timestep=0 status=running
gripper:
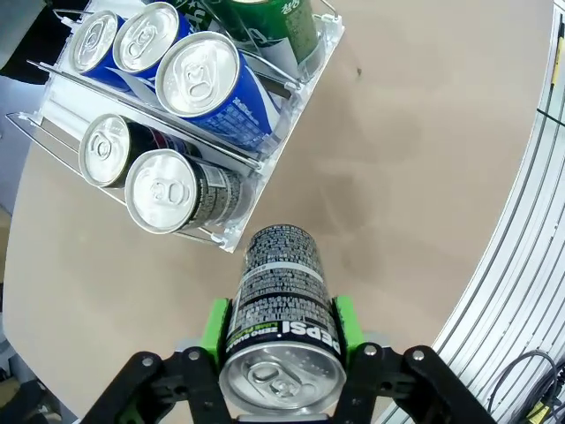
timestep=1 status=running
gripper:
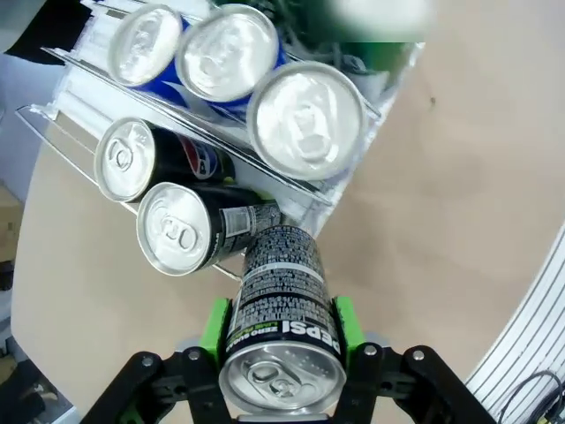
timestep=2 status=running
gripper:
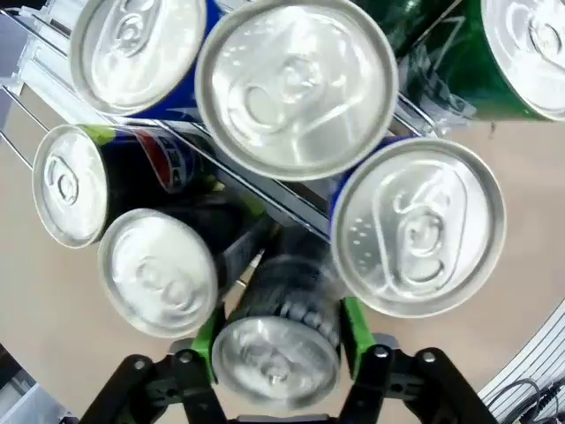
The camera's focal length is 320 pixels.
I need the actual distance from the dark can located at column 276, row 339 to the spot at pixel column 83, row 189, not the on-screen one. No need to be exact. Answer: 92 millimeters
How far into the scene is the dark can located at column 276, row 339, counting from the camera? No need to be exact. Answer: 104 millimeters
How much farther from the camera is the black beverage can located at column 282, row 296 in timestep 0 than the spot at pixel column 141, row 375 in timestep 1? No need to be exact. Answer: 37 millimeters
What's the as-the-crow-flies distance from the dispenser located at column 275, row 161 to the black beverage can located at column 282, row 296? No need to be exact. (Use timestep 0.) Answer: 187 millimeters
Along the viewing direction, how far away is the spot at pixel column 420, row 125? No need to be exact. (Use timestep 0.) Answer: 273 millimeters
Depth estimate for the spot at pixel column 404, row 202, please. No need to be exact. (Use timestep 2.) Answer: 79 millimeters
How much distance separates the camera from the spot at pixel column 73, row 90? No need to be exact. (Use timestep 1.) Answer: 314 millimeters
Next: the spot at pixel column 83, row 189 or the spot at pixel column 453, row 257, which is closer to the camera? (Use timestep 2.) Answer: the spot at pixel column 453, row 257
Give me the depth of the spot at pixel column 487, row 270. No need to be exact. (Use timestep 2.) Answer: 81 millimeters
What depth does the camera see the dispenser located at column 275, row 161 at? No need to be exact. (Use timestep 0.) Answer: 294 millimeters
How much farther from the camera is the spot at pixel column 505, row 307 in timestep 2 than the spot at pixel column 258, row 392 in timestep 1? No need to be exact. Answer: 122 millimeters
